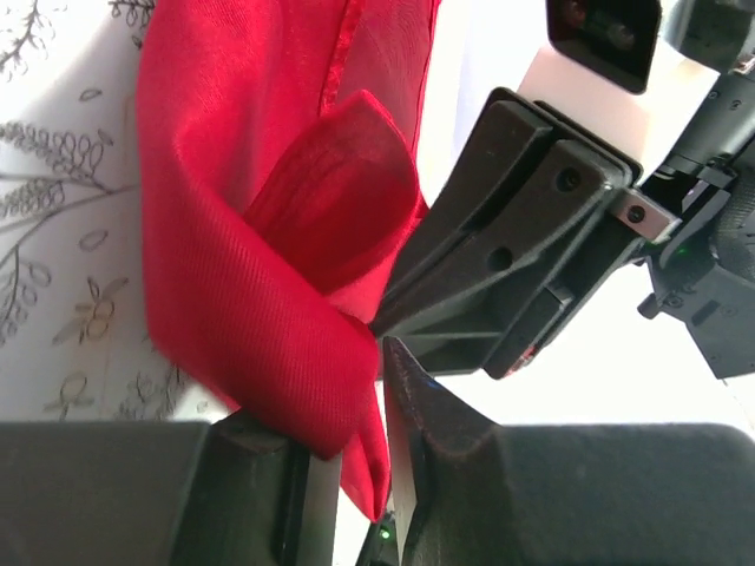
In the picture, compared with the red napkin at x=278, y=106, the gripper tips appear lower.
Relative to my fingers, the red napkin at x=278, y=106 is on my left.
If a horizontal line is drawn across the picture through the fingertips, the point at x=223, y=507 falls below it.
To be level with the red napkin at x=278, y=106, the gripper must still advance 51mm.
